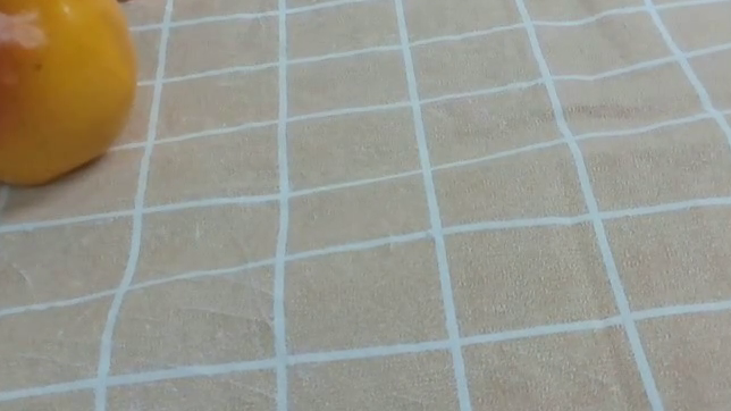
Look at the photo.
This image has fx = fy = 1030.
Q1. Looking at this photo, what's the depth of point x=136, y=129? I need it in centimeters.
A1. 37.9cm

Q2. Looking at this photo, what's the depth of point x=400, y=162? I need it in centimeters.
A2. 34.3cm

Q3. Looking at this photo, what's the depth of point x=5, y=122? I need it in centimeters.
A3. 32.8cm

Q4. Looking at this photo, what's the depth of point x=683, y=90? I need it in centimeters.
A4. 35.1cm

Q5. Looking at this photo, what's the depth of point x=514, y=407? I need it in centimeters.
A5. 26.1cm

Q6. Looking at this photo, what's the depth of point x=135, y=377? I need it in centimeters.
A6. 28.7cm

